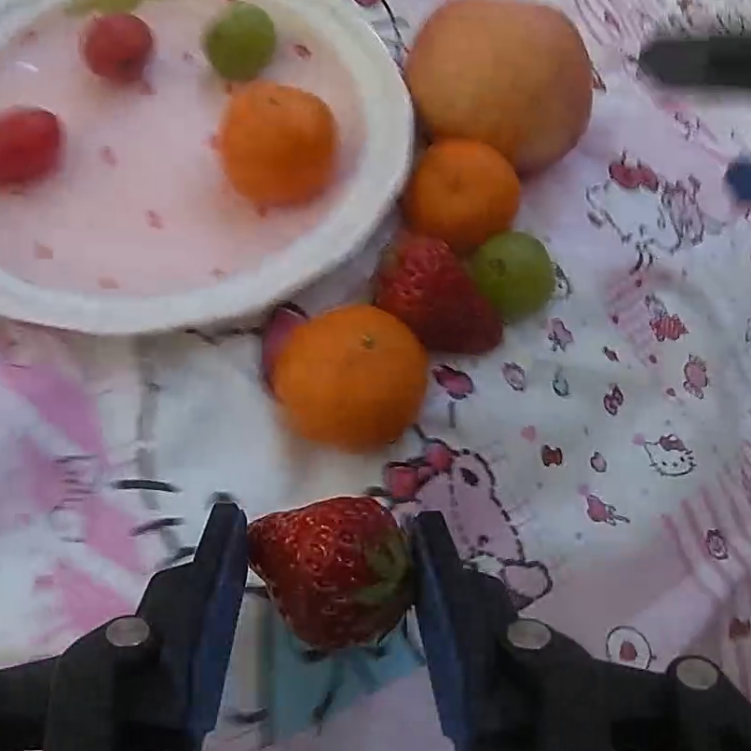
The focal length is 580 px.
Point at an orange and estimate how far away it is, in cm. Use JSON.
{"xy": [349, 373], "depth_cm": 15.3}
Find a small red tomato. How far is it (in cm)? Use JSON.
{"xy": [19, 145], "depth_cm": 17.5}
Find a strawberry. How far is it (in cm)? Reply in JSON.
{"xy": [329, 562], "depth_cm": 10.9}
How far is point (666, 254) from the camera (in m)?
0.21
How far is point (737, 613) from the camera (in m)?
0.15
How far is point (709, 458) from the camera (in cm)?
17.6
